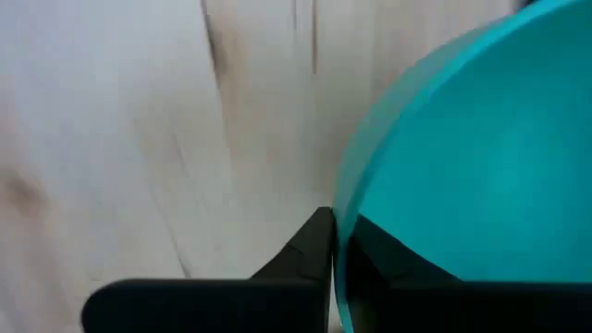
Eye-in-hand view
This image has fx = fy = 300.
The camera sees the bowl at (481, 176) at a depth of 0.129m.
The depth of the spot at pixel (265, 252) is 0.207m.
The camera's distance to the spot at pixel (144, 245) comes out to 0.181m.
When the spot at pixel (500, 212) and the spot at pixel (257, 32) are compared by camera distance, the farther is the spot at pixel (257, 32).
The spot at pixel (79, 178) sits 0.159m from the camera.
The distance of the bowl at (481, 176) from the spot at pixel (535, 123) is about 0.029m.
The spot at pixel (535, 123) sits 0.121m from the camera.
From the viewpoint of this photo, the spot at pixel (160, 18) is 0.148m away.
